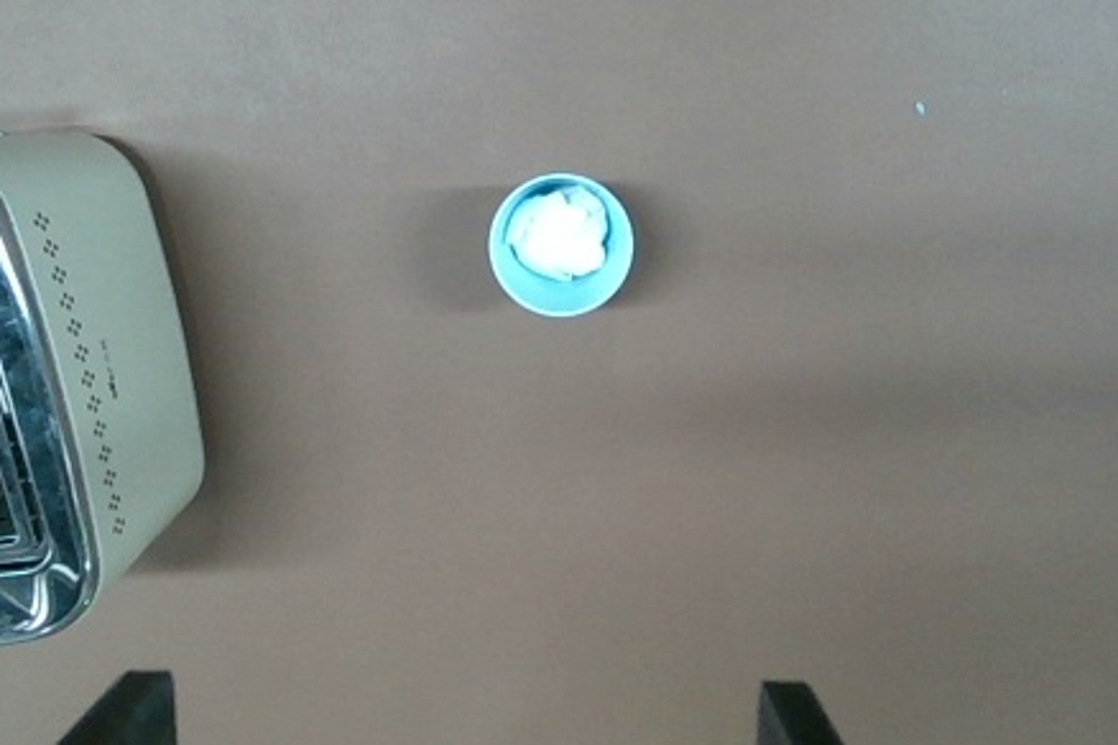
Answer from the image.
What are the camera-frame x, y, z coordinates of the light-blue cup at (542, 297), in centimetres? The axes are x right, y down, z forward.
(0.6, -3.7, 57.9)
